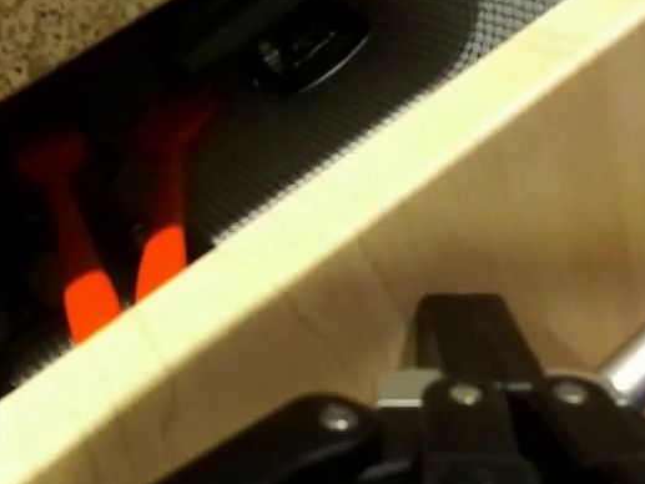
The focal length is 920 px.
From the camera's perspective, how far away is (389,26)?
0.394 meters

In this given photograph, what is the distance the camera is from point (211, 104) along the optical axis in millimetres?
391

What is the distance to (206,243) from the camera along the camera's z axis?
332 millimetres

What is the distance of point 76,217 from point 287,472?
0.832 ft

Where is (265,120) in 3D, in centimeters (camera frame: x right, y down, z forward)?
(-2.4, -5.0, 38.0)

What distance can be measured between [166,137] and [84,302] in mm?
104

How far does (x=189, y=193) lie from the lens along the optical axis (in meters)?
0.355

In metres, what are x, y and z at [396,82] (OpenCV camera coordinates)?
(0.029, -0.064, 0.369)

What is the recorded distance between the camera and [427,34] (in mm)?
382

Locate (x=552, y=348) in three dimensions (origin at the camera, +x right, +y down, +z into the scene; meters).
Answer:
(0.051, 0.024, 0.204)

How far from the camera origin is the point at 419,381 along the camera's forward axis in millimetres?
142

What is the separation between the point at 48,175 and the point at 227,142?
73 millimetres

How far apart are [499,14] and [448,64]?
0.030 meters

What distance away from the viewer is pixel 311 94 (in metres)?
0.382

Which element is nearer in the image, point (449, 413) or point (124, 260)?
point (449, 413)

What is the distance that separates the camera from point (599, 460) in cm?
10.6

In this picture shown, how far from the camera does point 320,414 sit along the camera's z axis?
11.9 cm

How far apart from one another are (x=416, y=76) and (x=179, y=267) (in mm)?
128

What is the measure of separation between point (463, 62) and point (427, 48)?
18 mm
